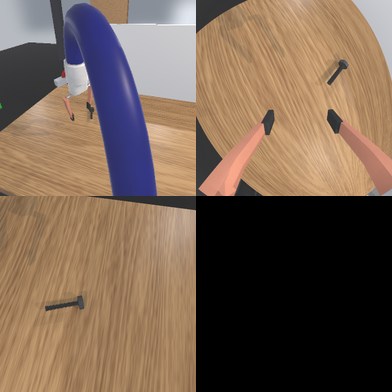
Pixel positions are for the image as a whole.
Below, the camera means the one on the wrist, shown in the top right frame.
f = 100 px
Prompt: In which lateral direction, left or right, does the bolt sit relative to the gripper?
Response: right

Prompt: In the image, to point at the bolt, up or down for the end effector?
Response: up

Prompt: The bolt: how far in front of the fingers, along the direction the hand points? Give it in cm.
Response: 12.8 centimeters

